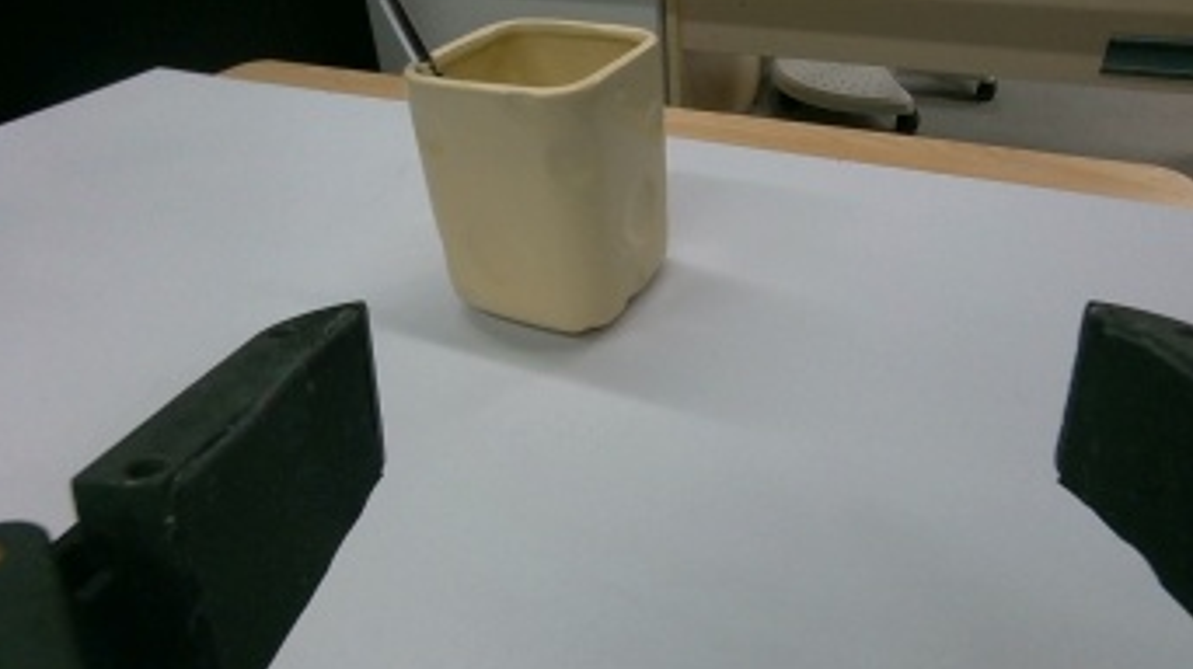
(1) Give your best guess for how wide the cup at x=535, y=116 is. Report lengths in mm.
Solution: 96
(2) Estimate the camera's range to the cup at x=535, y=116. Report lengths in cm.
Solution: 26
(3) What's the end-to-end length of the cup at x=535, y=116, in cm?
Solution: 14
